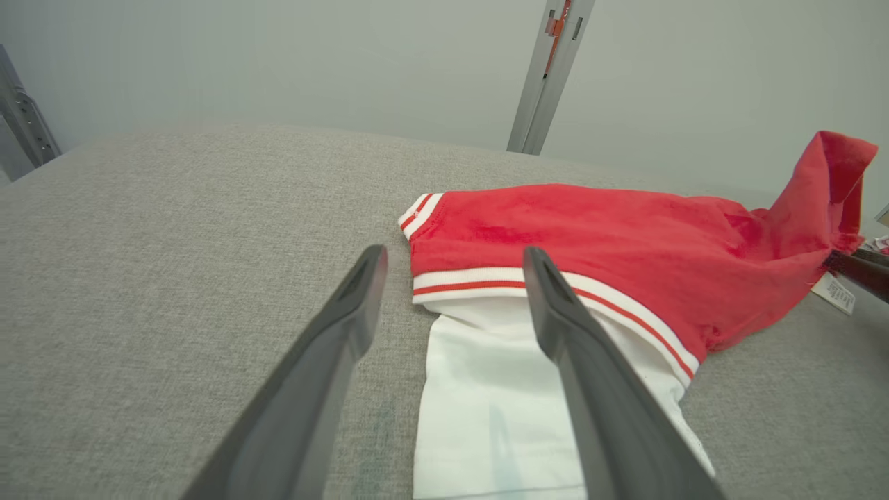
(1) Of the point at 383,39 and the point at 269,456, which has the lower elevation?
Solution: point at 383,39
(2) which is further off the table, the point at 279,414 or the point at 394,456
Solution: point at 279,414
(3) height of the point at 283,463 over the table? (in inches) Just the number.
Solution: 3.4
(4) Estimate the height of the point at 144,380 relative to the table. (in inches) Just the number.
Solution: 0.0
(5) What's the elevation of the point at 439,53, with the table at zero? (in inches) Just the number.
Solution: 0.8
